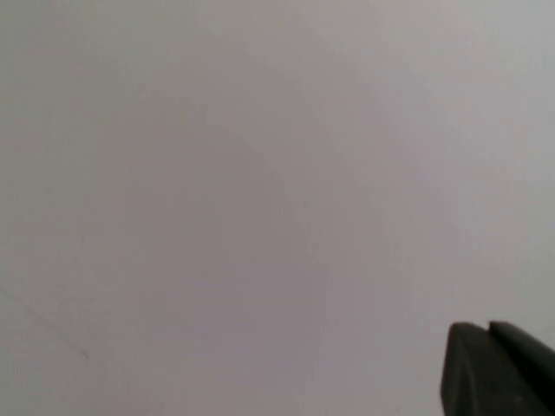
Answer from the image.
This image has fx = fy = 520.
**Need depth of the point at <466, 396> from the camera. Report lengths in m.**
Estimated at 0.098 m.

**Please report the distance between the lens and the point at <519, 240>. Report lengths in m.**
Depth: 0.552 m.

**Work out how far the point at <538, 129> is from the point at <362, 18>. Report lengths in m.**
Best guess: 0.210 m.

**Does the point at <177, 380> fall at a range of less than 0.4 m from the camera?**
Nope.

